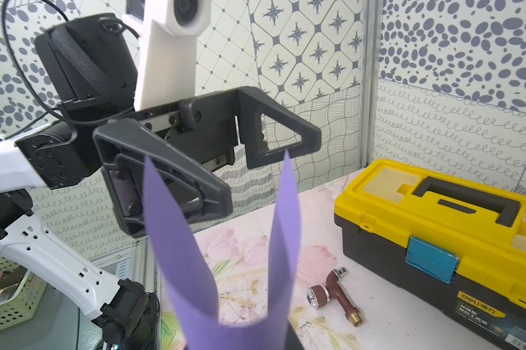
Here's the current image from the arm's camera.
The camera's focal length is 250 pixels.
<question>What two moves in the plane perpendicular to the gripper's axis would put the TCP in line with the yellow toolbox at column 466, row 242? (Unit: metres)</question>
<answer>right by 0.327 m, then down by 0.148 m</answer>
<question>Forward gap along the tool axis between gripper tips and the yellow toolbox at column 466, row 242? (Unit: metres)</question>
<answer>0.228 m</answer>
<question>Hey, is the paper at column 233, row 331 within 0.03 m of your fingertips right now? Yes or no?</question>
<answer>no</answer>
